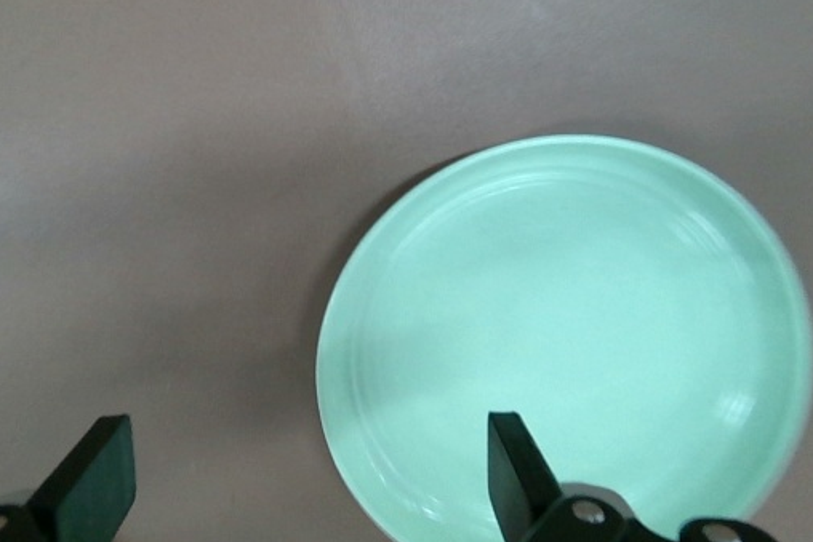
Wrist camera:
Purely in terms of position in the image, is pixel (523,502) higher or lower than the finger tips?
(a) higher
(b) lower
b
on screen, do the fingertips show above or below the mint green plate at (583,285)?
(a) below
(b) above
a
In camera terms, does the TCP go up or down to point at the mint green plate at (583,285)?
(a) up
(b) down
a
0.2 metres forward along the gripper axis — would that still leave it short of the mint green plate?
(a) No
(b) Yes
a
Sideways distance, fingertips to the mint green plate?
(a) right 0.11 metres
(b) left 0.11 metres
a
